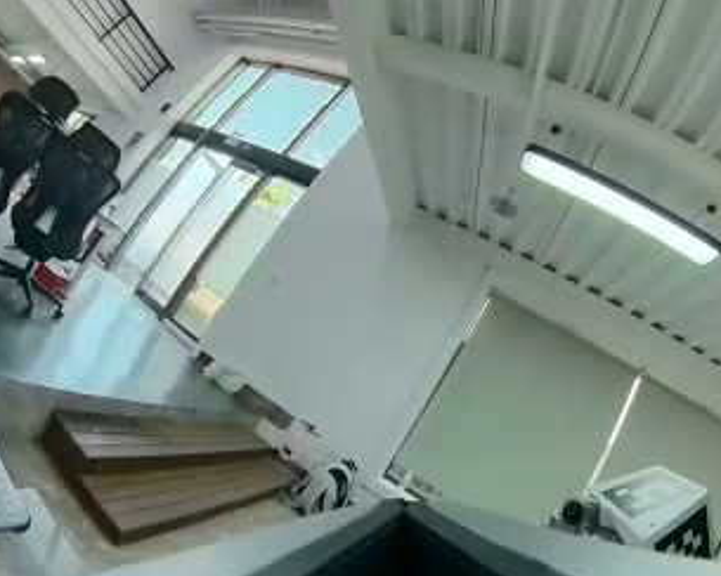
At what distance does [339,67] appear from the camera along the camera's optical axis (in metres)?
5.114

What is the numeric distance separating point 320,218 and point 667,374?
3953mm

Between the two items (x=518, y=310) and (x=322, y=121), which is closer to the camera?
(x=518, y=310)

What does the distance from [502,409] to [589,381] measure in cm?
91.1

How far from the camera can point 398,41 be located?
6.358 ft

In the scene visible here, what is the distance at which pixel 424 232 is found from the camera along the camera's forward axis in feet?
11.993

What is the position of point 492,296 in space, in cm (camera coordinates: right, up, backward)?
(131.0, -6.6, -341.1)

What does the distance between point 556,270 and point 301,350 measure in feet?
8.517

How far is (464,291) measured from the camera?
3343mm

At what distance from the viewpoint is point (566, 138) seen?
1.838 m

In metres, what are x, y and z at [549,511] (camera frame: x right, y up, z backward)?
(1.674, -1.992, -2.562)

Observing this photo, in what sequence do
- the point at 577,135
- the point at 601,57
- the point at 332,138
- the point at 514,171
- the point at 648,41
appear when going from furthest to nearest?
1. the point at 332,138
2. the point at 514,171
3. the point at 577,135
4. the point at 601,57
5. the point at 648,41

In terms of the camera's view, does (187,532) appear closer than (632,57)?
No

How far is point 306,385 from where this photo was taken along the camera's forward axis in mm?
3344

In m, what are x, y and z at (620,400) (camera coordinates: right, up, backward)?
(2.461, -1.027, -2.771)

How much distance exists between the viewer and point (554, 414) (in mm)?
2877

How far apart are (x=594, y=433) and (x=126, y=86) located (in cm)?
841.8

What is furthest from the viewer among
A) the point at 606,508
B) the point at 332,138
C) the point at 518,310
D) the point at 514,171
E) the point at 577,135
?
the point at 332,138

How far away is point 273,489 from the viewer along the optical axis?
2285 mm

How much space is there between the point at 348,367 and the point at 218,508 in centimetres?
182.0

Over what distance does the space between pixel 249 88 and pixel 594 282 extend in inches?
232.27

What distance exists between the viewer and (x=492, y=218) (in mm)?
3045

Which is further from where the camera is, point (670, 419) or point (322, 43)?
point (322, 43)
